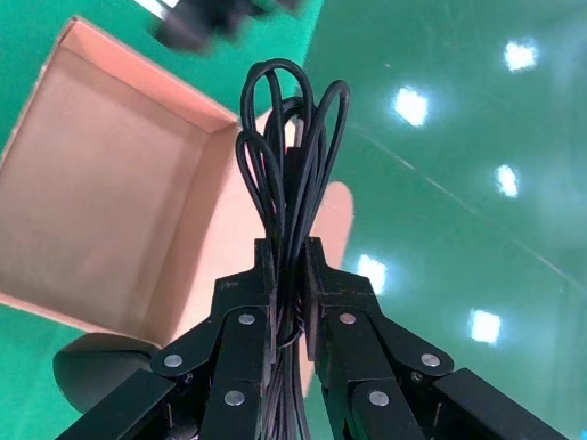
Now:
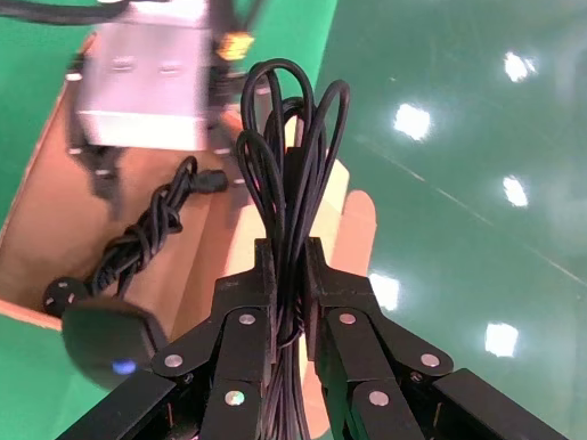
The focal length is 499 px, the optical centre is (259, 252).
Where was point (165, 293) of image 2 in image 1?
[141, 276]
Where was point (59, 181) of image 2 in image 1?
[36, 165]
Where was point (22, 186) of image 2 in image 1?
out of view
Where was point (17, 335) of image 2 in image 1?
out of view
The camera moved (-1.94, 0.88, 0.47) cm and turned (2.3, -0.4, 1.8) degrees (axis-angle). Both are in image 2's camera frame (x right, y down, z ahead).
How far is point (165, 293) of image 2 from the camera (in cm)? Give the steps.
Match in image 1: (141, 276)
Lens distortion: small
Corrected for the turn = (141, 276) rotated by (-2.3, 0.4, -1.8) degrees = (145, 300)
Shift in x = 145 - 165 = -20 px
Pixels from centre = 145 - 259 = -114 px
Depth = (focal length * move right - pixels from centre * move ahead) / shift = (499 * (-1.94) - (-114) * 0.47) / (-20) = (-968.06 - (-53.58)) / (-20) = -914.48 / (-20) = 45.7 cm
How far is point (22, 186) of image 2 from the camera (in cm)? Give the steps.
Match in image 1: out of view, so can't triangulate
Depth by eye ≈ 39.4 cm
